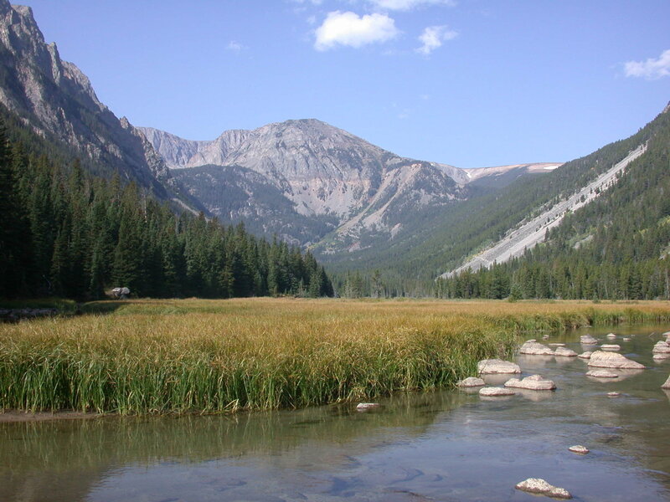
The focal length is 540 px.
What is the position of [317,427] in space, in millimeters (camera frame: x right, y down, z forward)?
(-434, 4456, 13711)

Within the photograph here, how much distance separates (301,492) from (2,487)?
5293mm

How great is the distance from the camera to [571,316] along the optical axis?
1870 inches

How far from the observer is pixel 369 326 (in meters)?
22.7

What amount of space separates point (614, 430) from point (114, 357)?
13131 millimetres

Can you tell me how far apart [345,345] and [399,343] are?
2156 millimetres

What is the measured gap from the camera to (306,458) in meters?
11.4

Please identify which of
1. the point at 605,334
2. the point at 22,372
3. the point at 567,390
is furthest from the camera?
the point at 605,334

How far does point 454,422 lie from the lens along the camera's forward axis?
567 inches

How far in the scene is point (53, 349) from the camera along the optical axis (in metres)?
15.0

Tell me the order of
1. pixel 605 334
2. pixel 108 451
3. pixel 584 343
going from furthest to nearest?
pixel 605 334 > pixel 584 343 > pixel 108 451

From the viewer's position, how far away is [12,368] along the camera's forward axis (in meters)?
14.3

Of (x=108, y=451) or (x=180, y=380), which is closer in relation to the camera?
(x=108, y=451)

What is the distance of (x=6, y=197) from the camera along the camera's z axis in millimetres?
43125

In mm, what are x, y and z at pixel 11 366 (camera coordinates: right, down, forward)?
(-8504, 3047, 14250)

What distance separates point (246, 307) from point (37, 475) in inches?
1551

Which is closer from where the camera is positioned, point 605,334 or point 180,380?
point 180,380

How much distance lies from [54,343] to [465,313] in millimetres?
28917

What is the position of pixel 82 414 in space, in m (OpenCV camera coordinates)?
(-6.65, 4.31, 14.28)

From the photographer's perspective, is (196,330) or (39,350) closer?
(39,350)

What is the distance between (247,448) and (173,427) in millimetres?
2632

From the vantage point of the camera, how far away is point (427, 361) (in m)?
19.3

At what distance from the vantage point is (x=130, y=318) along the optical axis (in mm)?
28109
